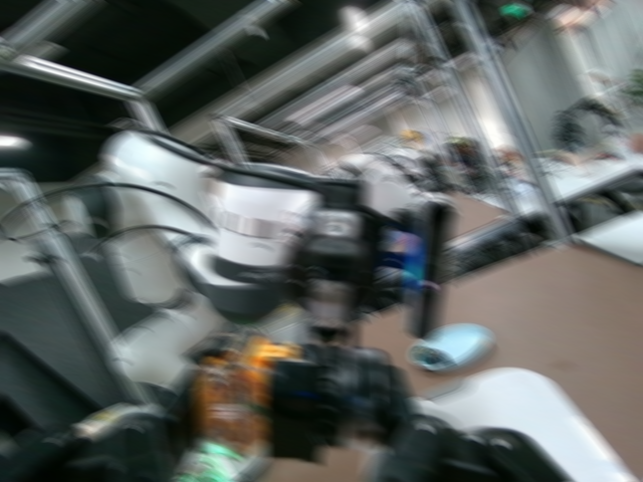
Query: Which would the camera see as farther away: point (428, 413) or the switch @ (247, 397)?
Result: point (428, 413)
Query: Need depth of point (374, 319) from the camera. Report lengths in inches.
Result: approximately 56.2 inches
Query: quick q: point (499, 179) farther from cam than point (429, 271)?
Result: yes
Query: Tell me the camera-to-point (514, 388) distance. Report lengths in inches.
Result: approximately 18.6 inches
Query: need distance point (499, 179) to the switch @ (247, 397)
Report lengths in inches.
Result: approximately 78.5 inches
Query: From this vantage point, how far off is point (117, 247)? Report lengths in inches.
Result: approximately 23.5 inches
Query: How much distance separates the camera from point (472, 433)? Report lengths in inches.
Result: approximately 17.0 inches
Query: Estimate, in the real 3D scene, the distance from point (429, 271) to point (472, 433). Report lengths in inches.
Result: approximately 10.7 inches
